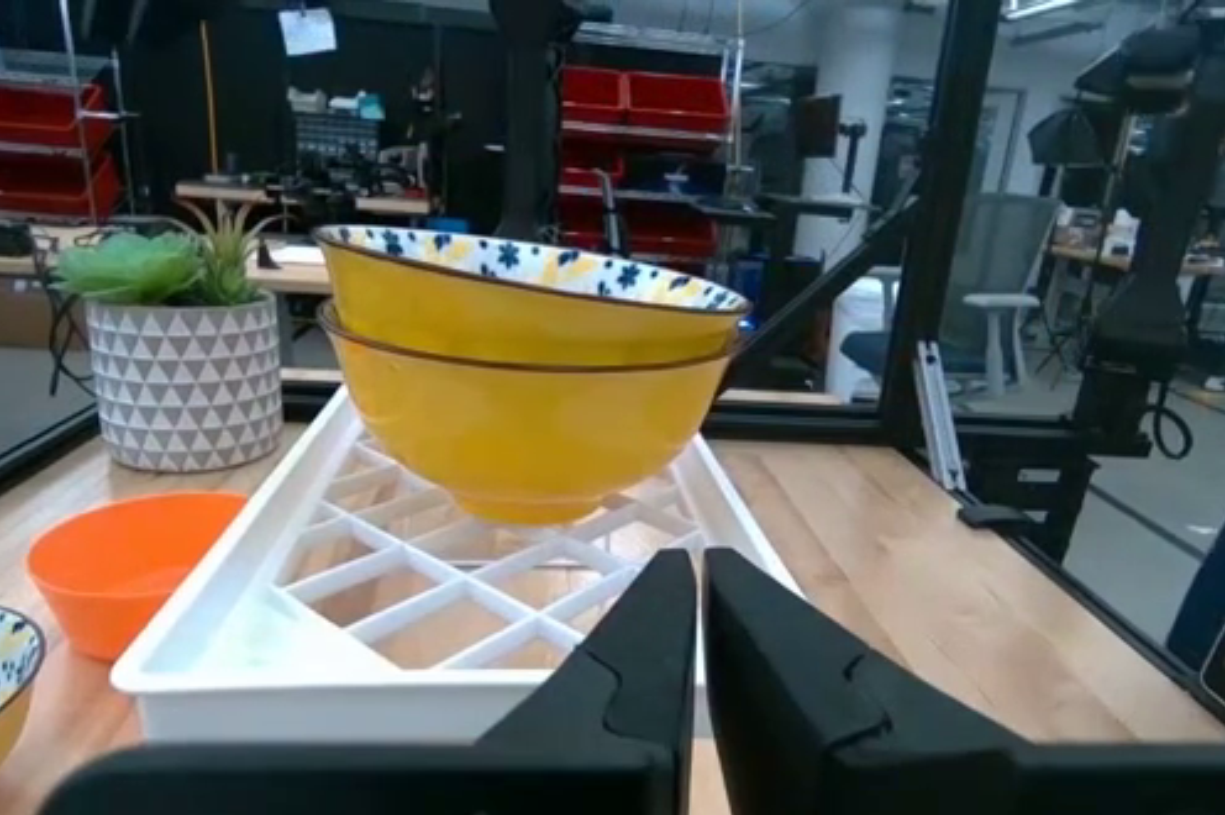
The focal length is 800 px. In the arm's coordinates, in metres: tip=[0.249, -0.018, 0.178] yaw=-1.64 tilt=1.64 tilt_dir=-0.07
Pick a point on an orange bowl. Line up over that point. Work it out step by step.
Orange bowl: pixel (109, 564)
Where the gripper would land: below the image
Offset right in the image ≈ -0.277 m
Offset up in the image ≈ 0.293 m
Image right, in the arm's axes = (cos(yaw), sin(yaw)) = (cos(-1.64), sin(-1.64)) = (-0.069, -0.998)
Image up, in the arm's axes = (-sin(yaw), cos(yaw)) = (0.998, -0.069)
Move = offset right × image right + offset up × image up = -0.277 × (-0.069, -0.998) + 0.293 × (0.998, -0.069) = (0.312, 0.256) m
Target = tip + move = (0.249, -0.018) + (0.312, 0.256) = (0.561, 0.238) m
Distance to move = √(0.312² + 0.256²) = 0.404 m
Lined up before the move (within 0.02 m)? 0.404 ≥ 0.02, so no
